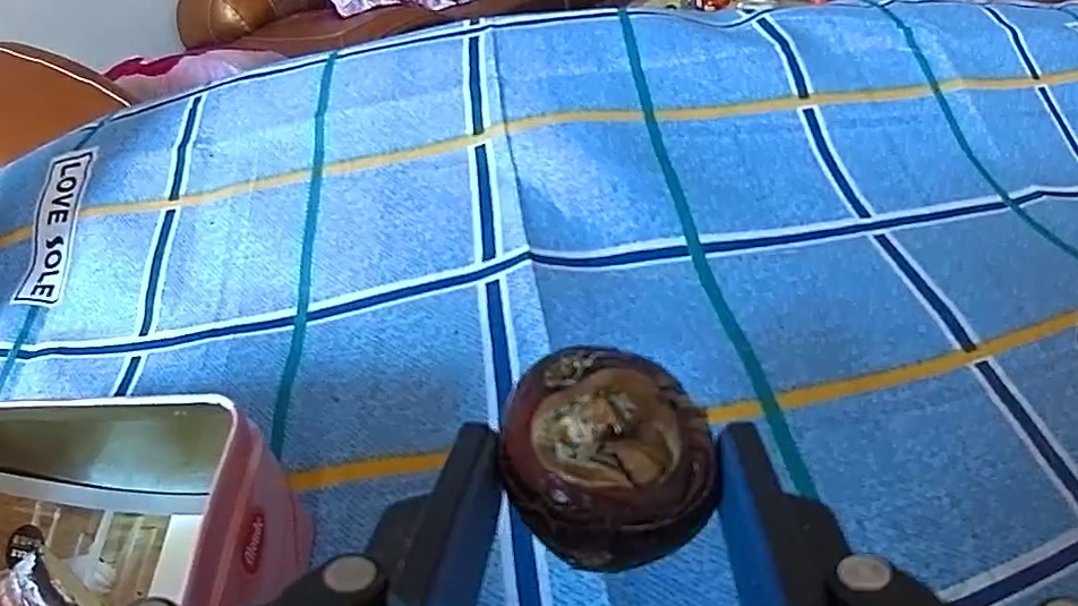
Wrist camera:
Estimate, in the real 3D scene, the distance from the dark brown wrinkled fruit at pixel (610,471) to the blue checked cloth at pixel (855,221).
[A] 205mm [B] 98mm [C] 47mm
[A] 205mm
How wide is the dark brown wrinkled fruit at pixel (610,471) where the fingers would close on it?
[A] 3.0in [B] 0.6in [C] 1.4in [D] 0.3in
[C] 1.4in
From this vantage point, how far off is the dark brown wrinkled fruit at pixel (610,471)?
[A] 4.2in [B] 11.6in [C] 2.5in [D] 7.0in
[A] 4.2in
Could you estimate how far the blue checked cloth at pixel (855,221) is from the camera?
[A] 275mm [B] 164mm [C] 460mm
[A] 275mm
